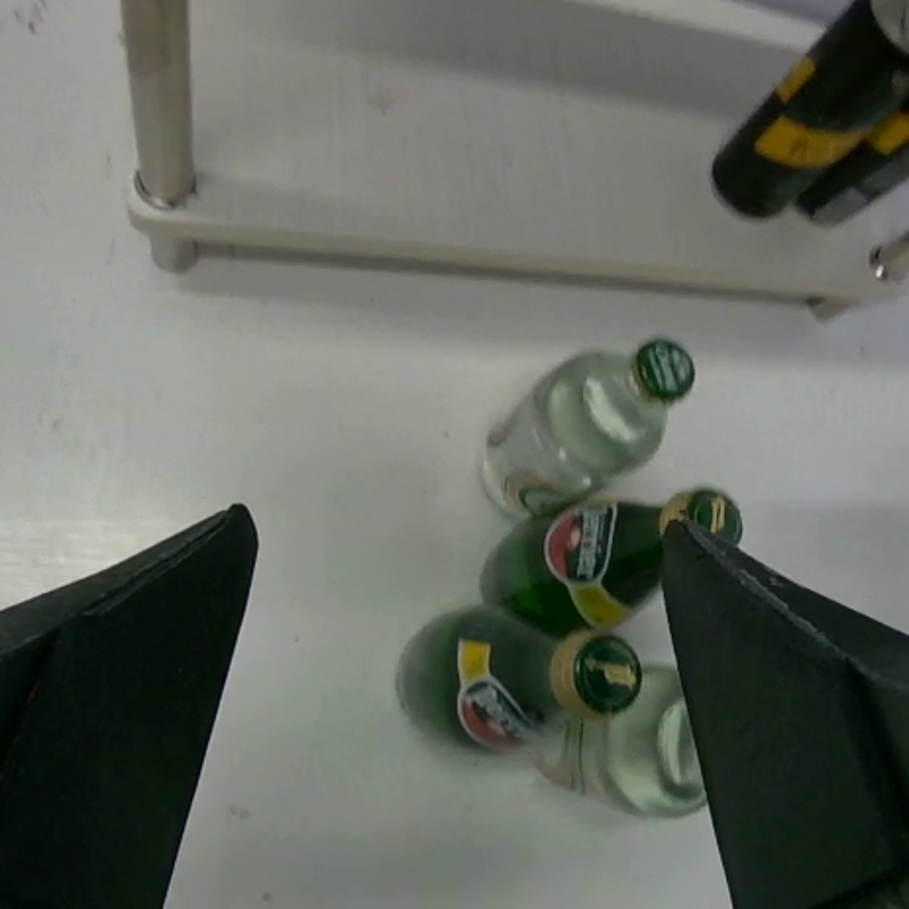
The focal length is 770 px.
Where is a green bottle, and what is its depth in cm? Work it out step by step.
Pixel: (574, 570)
Endpoints: (596, 502), (628, 615)
Apparent size = sqrt((628 - 596)^2 + (615 - 502)^2) = 117 px
Real size ≈ 5.2 cm
Distance from the camera = focal length * real size / apparent size = 770 * 5.2 / 117 = 34.2 cm
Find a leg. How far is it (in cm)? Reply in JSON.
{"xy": [167, 89], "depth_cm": 30.6}
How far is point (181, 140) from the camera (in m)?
0.338
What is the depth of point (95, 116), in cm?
44.4
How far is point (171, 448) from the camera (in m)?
0.406
